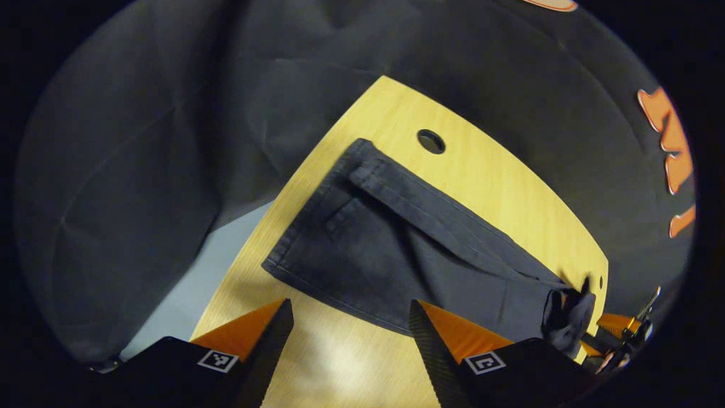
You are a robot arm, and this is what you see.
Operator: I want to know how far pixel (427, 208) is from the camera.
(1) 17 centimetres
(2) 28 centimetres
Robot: 2
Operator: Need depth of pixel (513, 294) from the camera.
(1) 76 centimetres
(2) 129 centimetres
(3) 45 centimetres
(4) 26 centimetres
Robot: 4
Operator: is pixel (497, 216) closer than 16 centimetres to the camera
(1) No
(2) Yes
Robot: 1
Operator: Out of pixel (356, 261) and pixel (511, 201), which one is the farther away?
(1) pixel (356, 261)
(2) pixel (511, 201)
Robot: 2
